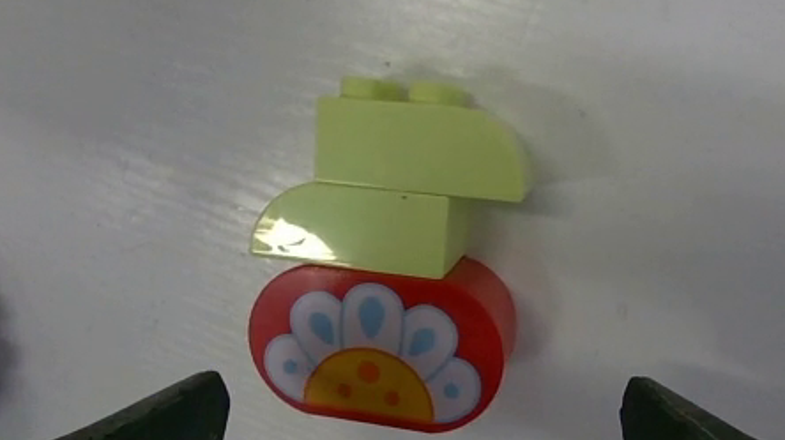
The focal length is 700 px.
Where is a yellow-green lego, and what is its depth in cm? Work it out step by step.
Location: (386, 230)
Endpoints: (355, 267), (365, 188)
Span in pixels = √((365 - 355)² + (267 - 188)²) = 80 px
Physical span ≈ 1.8 cm
Depth = focal length × physical span / span in pixels = 700 × 1.8 / 80 = 15.8 cm
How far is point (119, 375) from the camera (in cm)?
22.0
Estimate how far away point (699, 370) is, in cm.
18.4
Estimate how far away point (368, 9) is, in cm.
17.6
